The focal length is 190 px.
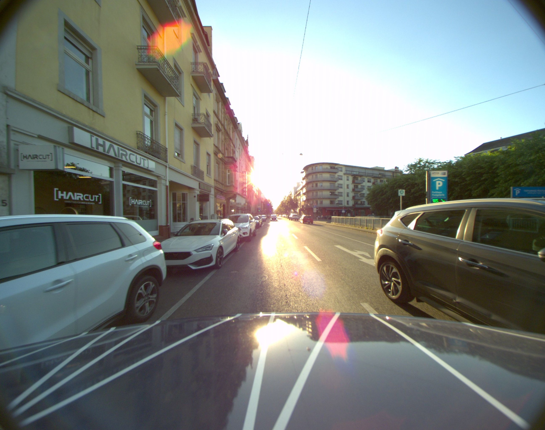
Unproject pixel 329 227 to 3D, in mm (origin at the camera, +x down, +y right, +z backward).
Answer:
(1254, 6748, -23276)

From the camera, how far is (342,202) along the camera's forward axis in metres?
65.0

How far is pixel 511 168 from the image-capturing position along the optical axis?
15.0 m

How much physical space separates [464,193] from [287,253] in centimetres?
2327

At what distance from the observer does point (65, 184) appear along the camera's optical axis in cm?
1065

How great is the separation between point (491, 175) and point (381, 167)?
67.2 metres

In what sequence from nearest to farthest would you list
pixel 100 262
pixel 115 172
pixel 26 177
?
pixel 100 262
pixel 26 177
pixel 115 172

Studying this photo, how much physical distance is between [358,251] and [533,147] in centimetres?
1774

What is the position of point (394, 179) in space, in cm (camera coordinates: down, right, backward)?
(-593, 1926, -3044)

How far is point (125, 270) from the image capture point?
2566mm

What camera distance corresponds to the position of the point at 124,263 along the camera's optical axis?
2.63 m

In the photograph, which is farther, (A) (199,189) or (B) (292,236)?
(A) (199,189)

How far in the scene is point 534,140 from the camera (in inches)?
546

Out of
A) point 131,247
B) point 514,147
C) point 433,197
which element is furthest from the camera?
point 514,147

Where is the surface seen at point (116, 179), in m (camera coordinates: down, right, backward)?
(-1.55, -6.44, -7.83)

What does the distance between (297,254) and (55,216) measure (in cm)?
1276

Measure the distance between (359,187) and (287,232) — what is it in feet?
193

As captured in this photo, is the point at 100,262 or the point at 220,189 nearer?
the point at 100,262

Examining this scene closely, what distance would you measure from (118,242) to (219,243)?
10.4ft

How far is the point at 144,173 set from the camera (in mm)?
9499

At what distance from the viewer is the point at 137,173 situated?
927 cm

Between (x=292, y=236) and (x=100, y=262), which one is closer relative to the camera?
(x=100, y=262)

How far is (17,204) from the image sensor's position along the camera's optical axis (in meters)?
4.81
